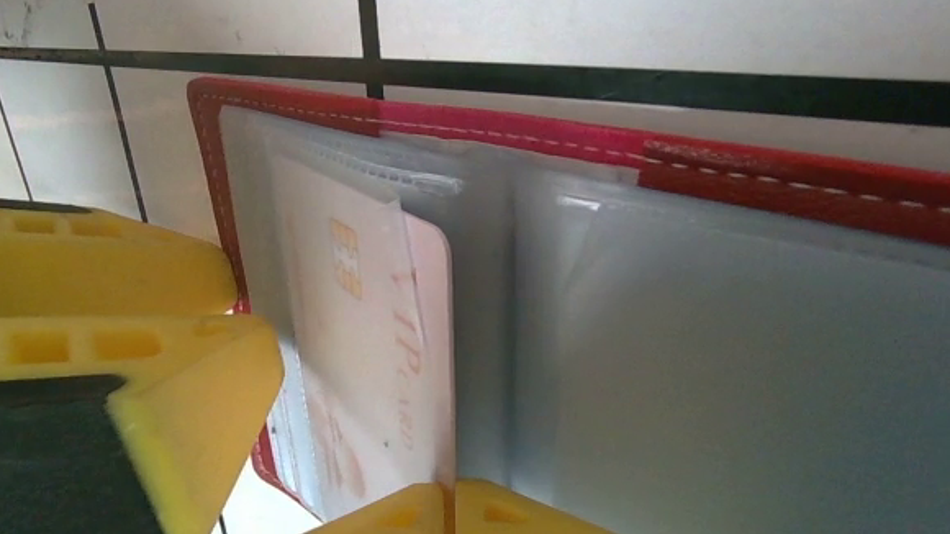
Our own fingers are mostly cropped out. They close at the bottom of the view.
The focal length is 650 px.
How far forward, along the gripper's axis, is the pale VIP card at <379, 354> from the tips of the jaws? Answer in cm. About 1.7 centimetres
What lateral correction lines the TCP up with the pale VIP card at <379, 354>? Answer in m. 0.011 metres to the left
